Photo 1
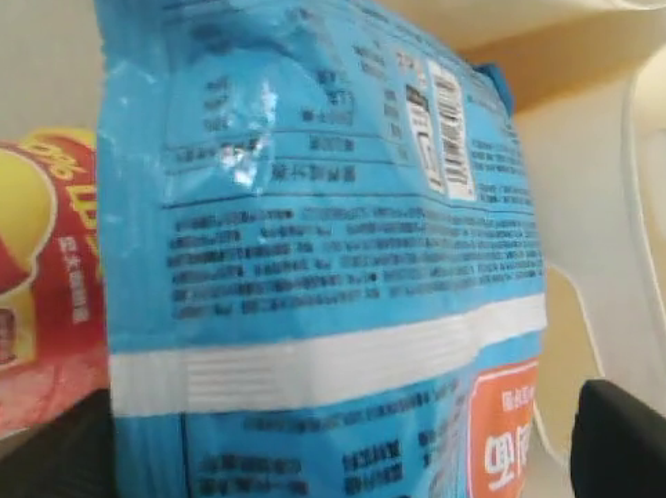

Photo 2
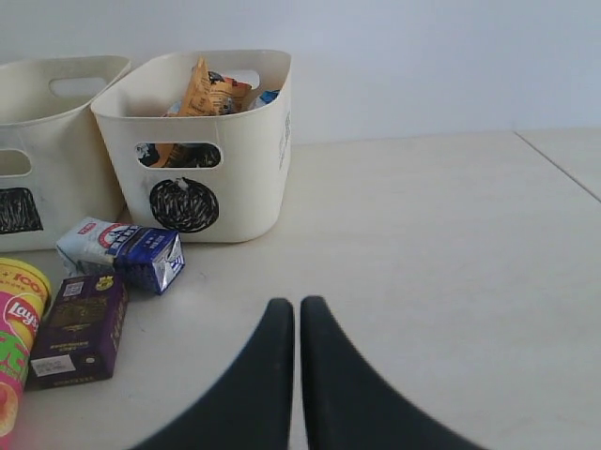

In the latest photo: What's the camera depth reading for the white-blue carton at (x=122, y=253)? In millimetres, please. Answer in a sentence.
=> It's about 401 millimeters away.
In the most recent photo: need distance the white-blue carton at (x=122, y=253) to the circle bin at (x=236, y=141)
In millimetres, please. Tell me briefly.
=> About 138 millimeters apart.
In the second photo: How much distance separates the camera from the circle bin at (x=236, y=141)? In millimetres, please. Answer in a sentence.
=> It's 410 millimeters away.
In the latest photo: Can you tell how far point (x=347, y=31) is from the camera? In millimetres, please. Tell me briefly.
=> Looks like 615 millimeters.
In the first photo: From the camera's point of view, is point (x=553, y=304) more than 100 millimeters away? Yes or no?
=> Yes
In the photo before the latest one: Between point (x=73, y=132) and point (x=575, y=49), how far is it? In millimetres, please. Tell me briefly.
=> Just about 301 millimeters.
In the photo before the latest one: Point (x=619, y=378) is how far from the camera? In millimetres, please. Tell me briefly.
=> Estimated at 218 millimeters.
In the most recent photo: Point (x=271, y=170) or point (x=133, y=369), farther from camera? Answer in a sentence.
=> Point (x=271, y=170) is more distant.
